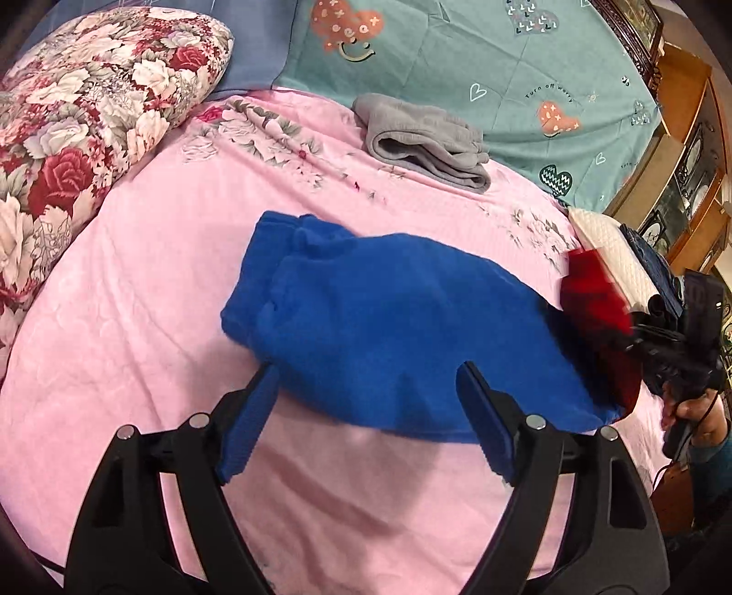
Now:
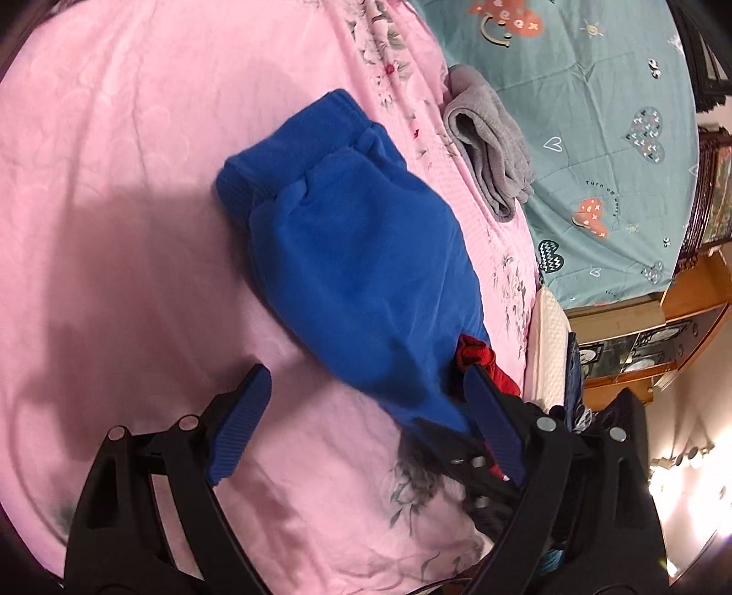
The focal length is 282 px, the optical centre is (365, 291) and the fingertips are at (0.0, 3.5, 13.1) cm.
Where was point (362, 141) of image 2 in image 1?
[295, 242]
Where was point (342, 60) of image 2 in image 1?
[262, 179]
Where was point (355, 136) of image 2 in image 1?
[289, 241]
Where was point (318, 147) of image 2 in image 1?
[266, 270]
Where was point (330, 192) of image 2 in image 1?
[290, 295]
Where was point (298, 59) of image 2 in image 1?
[230, 206]
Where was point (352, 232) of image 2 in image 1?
[321, 313]
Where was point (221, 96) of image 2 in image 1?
[197, 273]
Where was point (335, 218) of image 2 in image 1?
[304, 311]
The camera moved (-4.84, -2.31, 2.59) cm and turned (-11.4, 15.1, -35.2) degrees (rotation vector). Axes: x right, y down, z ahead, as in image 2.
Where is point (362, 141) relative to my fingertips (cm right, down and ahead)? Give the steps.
Match in image 1: (295, 242)
Lens distortion: noticeable, but triangulation still works here
With the camera's turn undone = (295, 242) rotated by (11.4, -15.1, 35.2) degrees = (274, 115)
Disparity in x = 274 - 362 = -88 px
Pixels from centre = 274 - 365 = -91 px
Depth = (focal length * move right - pixels from centre * move ahead) / disparity = (282 * (-4.84) - (-91) * 2.59) / (-88) = (-1364.88 - (-235.69)) / (-88) = -1129.19 / (-88) = 12.8 cm
Right of the camera ~ -0.2 cm
Down from the camera ~ -7.6 cm
From the fingertips = (right, down, depth) - fingertips = (-0.2, -7.6, 12.8) - (0.0, 3.5, 13.1) = (-0.2, -11.1, -0.3) cm
Between the fingers? no
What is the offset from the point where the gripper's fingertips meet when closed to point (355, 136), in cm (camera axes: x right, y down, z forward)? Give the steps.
Match in image 1: (289, 241)
Lens distortion: noticeable, but triangulation still works here
With the camera's turn undone = (289, 241) rotated by (11.4, -15.1, 35.2) degrees = (268, 109)
Disparity in x = 268 - 355 = -87 px
Pixels from centre = 268 - 365 = -97 px
Depth = (focal length * move right - pixels from centre * move ahead) / disparity = (282 * (-4.84) - (-97) * 2.59) / (-87) = (-1364.88 - (-251.23)) / (-87) = -1113.65 / (-87) = 12.8 cm
Right of the camera ~ -0.5 cm
Down from the camera ~ -7.9 cm
From the fingertips = (right, down, depth) - fingertips = (-0.5, -7.9, 12.8) - (0.0, 3.5, 13.1) = (-0.5, -11.4, -0.3) cm
Between the fingers? no
